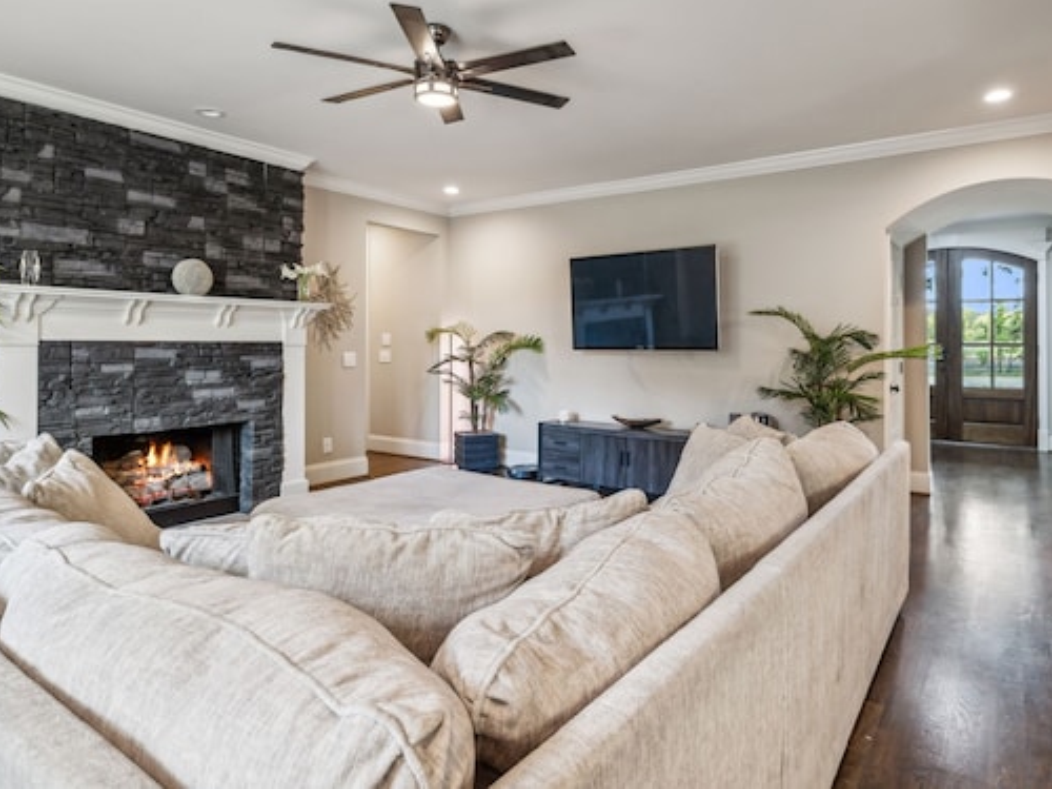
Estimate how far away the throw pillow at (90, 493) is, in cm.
155.3
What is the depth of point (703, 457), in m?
2.617
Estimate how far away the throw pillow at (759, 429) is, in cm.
265.4
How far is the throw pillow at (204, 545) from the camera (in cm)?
125.5
